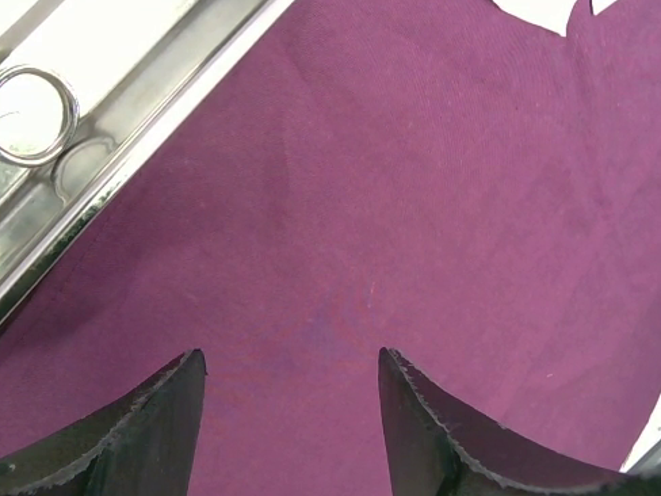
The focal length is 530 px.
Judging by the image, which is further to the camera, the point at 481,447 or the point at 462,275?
the point at 462,275

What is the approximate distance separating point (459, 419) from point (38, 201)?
0.130 m

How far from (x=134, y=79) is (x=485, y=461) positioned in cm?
14.5

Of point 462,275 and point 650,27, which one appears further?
point 650,27

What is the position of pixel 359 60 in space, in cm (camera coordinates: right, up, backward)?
(1.1, 7.4, -21.1)

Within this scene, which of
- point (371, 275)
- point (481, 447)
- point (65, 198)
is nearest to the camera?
point (481, 447)

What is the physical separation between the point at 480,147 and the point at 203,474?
0.204 metres

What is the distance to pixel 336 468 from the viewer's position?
27.0cm

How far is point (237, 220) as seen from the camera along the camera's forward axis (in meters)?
0.196

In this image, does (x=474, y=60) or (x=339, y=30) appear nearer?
(x=339, y=30)

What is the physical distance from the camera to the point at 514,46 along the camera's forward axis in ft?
0.880

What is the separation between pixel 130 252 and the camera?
0.568 ft

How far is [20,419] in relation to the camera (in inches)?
6.44

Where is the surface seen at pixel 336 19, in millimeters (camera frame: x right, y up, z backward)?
(2, 85, -199)

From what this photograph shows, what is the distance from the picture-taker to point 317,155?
0.692ft

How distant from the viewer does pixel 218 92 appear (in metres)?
0.178

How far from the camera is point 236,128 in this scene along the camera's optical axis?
0.185m

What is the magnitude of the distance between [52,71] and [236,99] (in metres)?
0.057

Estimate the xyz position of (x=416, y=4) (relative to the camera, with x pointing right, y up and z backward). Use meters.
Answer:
(0.036, 0.101, -0.222)

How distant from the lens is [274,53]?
0.613ft

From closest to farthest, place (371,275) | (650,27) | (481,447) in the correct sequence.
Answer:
(481,447)
(371,275)
(650,27)

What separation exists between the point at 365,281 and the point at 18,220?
146 mm
